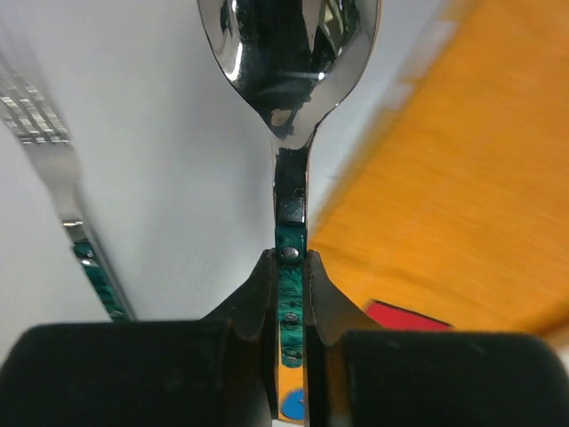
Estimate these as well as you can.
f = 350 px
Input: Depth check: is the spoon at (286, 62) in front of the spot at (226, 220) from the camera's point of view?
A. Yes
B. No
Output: A. Yes
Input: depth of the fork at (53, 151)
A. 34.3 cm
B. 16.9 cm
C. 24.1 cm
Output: B. 16.9 cm
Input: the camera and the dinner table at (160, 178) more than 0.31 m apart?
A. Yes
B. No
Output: B. No
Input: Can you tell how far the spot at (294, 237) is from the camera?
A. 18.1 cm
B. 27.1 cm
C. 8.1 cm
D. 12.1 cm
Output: D. 12.1 cm
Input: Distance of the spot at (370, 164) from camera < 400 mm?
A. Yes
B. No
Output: A. Yes
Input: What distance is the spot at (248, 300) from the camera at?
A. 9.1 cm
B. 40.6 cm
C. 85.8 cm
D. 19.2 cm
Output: A. 9.1 cm
